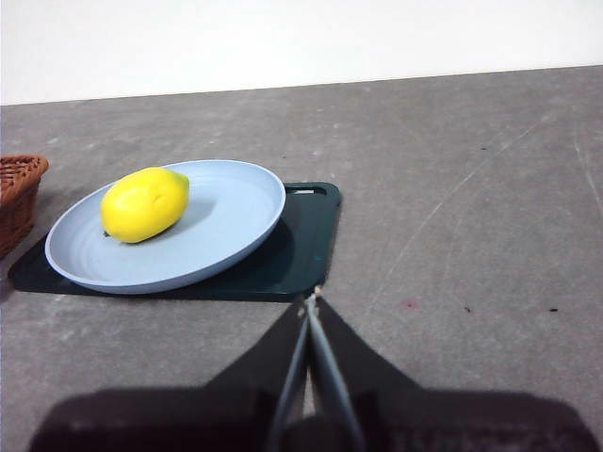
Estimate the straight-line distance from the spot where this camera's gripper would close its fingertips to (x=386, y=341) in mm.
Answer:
157

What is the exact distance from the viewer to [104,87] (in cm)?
78.7

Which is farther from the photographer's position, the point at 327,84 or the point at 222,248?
the point at 327,84

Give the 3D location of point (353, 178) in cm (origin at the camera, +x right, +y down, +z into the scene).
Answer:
(4.7, -4.9, 44.6)

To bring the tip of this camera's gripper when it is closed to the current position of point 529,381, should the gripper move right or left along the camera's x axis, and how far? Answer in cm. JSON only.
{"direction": "right", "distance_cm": 11.9}

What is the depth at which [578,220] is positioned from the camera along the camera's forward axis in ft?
1.125

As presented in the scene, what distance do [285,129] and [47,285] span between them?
0.346 metres

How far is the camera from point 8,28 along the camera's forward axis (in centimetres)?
74.4

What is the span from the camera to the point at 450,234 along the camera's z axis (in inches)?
13.72

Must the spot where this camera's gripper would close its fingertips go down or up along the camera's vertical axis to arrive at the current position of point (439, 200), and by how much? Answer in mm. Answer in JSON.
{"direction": "up", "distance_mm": 52}

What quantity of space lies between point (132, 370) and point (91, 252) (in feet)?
0.440

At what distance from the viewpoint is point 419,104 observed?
0.601 m

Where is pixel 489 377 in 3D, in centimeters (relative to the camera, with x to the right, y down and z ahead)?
(10.1, 8.5, 23.8)

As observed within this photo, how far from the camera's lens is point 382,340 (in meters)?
0.267

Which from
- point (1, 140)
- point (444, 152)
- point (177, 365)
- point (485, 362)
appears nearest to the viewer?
point (485, 362)

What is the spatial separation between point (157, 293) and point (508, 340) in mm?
243

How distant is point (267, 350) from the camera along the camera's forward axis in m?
0.093

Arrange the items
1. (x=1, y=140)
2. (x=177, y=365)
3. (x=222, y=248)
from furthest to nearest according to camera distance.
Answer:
(x=1, y=140), (x=222, y=248), (x=177, y=365)

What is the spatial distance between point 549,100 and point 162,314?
53.9cm

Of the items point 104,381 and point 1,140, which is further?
point 1,140

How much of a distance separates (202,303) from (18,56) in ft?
2.424

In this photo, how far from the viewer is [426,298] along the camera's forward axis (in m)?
0.292

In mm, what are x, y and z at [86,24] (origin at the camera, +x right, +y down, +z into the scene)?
(-379, -341, 725)

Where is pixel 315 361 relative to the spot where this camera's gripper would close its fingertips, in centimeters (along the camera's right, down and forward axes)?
(0.1, 0.6, -1.2)

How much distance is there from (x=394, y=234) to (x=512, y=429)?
12.16 inches

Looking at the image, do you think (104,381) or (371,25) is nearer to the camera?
(104,381)

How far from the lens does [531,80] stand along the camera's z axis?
630 millimetres
